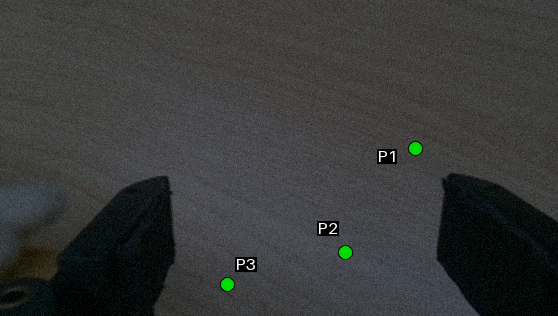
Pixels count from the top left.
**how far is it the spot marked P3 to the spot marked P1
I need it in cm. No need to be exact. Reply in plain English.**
The 3D distance between the spot marked P3 and the spot marked P1 comes to 11 centimeters.

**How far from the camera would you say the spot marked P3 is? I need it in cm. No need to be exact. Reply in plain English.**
The range from the camera to the spot marked P3 is 17 centimeters.

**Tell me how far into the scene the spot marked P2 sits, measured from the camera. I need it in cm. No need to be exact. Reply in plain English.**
The photo places the spot marked P2 at a depth of 18 centimeters.

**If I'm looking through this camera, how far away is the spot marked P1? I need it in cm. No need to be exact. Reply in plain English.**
The photo places the spot marked P1 at a depth of 21 centimeters.

